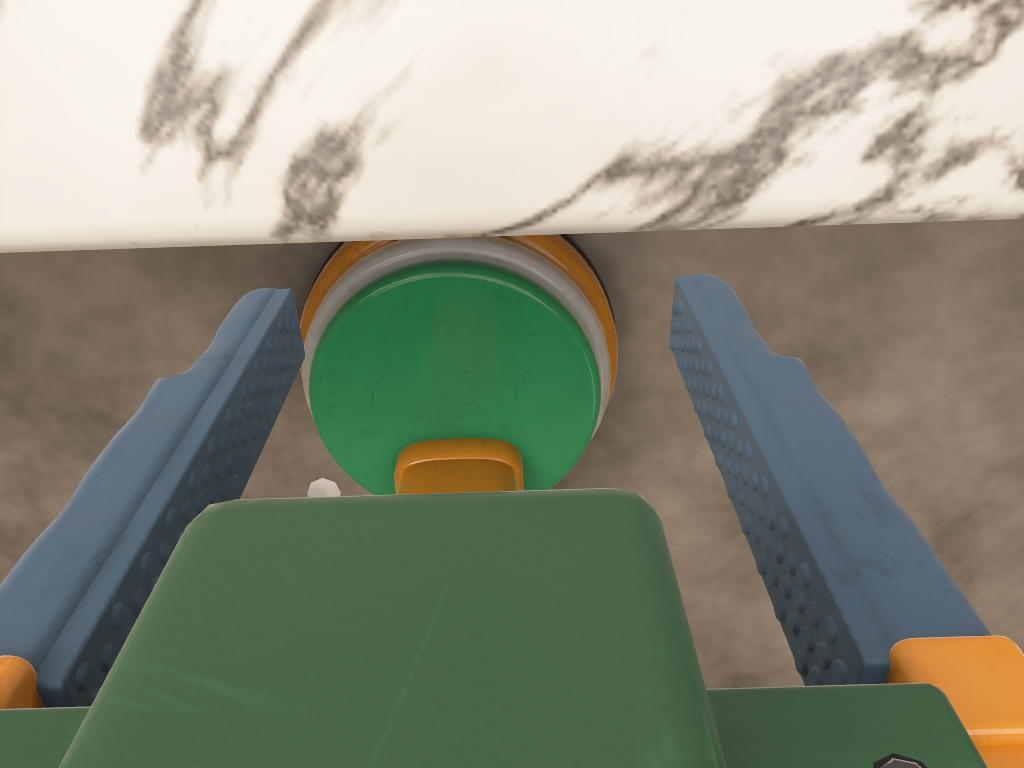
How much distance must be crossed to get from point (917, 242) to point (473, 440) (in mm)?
657

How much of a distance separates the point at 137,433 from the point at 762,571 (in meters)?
0.09

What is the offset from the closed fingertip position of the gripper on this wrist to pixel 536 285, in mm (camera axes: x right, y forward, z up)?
(33, 698, 96)

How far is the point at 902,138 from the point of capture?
21.2 centimetres

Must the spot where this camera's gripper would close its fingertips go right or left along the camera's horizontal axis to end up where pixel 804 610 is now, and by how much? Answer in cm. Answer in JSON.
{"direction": "right", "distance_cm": 4.1}

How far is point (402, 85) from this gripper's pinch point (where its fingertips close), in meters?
0.08

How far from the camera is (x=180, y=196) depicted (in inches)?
8.53

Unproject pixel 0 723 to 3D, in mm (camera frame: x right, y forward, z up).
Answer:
(-41, 62, -27)

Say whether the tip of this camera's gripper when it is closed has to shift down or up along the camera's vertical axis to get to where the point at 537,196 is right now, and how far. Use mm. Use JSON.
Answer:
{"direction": "up", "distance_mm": 38}

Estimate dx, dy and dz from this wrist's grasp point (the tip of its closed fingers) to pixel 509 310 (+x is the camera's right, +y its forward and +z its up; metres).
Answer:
(0.003, 0.695, 0.068)

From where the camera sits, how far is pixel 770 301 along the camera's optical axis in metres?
1.08

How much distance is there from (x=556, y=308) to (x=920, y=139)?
657mm

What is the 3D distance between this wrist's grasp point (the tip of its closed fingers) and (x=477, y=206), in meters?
0.06

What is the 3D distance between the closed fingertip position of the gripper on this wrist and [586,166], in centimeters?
7.0

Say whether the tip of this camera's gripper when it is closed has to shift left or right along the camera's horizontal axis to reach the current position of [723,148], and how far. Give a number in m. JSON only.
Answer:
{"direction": "right", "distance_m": 0.064}

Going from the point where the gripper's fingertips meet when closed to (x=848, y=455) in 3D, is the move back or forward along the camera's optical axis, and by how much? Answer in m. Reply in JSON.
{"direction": "back", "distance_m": 0.062}

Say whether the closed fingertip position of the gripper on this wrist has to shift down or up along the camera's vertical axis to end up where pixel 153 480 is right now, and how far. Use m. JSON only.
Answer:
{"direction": "down", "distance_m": 0.028}

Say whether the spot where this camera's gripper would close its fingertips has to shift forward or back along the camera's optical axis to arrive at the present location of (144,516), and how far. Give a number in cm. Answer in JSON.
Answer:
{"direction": "back", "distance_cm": 6.8}

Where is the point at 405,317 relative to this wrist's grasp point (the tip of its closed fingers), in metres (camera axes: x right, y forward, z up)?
(-0.114, 0.696, 0.060)

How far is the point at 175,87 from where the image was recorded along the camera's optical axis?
20.2cm
